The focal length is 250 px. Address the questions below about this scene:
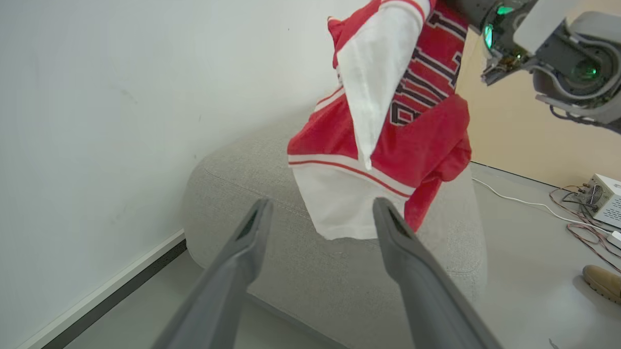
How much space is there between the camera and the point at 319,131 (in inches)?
10.84

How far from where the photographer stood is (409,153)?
0.251 metres

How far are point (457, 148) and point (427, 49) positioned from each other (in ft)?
0.330

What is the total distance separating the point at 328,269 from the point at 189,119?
45.4 cm

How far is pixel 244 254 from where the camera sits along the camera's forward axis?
78 millimetres

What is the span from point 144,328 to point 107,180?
315mm

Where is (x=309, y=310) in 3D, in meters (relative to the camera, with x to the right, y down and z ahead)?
(-0.002, 0.241, 0.426)

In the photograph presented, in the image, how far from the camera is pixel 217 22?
1.844 ft

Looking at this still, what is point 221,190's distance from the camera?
1.452ft

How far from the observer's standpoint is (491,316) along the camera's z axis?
0.674 m

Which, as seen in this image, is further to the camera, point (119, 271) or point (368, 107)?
point (119, 271)

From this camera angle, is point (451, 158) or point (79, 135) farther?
point (79, 135)

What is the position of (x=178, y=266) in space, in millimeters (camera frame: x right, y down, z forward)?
(-344, 241, 641)

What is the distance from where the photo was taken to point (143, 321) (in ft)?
1.672

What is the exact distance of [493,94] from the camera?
134.2 centimetres

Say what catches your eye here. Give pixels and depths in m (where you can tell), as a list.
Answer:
- beige wall (510, 129): 1.372 m
- tan shoe (612, 287)

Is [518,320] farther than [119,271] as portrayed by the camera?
Yes

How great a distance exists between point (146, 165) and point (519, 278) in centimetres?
116.4
